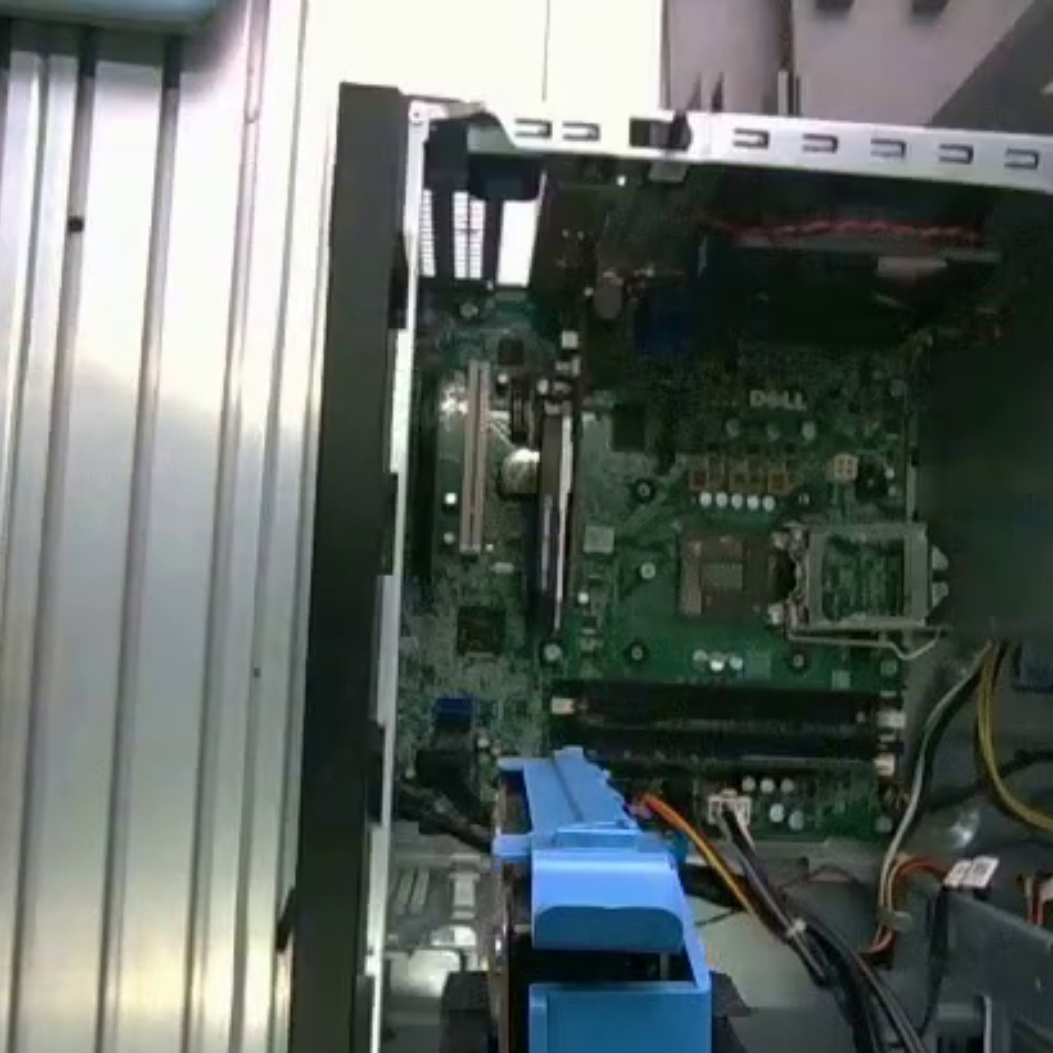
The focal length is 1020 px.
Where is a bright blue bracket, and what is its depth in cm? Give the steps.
Location: (615, 1046)
Opposite edges: (531, 994), (707, 977)
Span in the image = √((707 − 531)² + (994 − 977)²) = 177 px
Actual span ≈ 2.1 cm
Distance = focal length × actual span / span in the image = 1020 × 2.1 / 177 = 12.1 cm
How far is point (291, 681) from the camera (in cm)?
48.0
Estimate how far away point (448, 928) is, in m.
0.471
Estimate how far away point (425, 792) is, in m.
0.438
